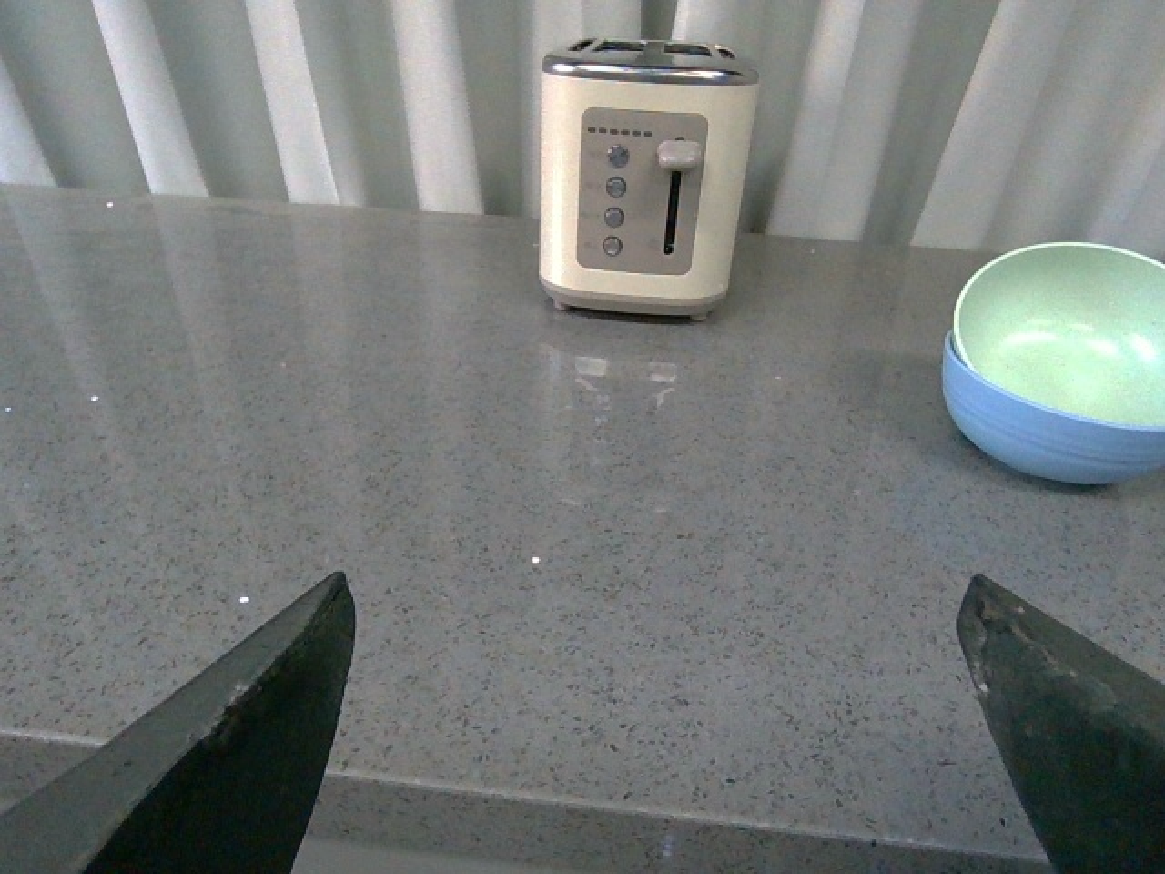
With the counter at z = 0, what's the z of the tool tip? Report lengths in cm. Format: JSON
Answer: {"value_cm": 14.9}
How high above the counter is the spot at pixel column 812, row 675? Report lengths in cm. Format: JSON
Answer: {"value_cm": 0.0}
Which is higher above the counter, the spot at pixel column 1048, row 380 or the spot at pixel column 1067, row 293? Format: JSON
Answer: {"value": "spot at pixel column 1067, row 293"}
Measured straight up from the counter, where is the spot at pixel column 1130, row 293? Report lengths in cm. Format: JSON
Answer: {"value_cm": 8.8}
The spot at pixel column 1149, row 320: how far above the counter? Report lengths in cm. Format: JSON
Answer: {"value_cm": 7.5}
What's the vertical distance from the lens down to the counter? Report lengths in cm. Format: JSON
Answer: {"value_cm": 22.0}
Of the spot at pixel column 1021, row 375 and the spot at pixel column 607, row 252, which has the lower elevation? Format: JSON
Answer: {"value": "spot at pixel column 1021, row 375"}
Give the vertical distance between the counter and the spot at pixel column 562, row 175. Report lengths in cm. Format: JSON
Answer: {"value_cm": 11.4}
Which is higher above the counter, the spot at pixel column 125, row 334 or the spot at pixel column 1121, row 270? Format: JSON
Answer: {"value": "spot at pixel column 1121, row 270"}
